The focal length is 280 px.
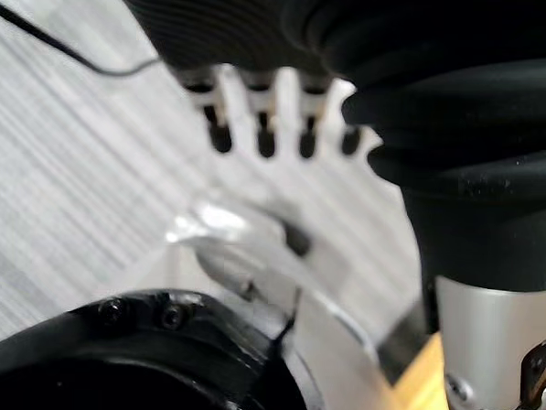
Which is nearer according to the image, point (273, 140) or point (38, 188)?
point (273, 140)

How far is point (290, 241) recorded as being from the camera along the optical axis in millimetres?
577

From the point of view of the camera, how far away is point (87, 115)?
52.7 centimetres

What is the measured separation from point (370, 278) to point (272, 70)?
583 millimetres

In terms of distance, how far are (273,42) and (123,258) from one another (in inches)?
21.40

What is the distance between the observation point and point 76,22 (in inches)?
21.01

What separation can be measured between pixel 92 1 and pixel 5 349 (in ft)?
2.144

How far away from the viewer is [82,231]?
51.4 centimetres

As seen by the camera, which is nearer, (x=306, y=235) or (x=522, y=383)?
(x=522, y=383)

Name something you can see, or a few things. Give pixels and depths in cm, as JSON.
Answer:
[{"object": "grey floor", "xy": [58, 165], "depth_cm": 51.5}]

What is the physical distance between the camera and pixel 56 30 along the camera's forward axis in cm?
52.4

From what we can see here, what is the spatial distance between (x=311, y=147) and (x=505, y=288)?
0.592 feet

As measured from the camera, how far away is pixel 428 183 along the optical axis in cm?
6.1

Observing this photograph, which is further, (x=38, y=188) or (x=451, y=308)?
(x=38, y=188)

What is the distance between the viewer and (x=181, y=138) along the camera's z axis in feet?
1.794

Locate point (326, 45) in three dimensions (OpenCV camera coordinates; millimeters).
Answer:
(13, -38, 66)

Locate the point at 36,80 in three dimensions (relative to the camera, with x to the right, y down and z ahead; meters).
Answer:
(-0.436, -0.228, 0.517)

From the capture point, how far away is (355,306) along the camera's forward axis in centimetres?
59.3
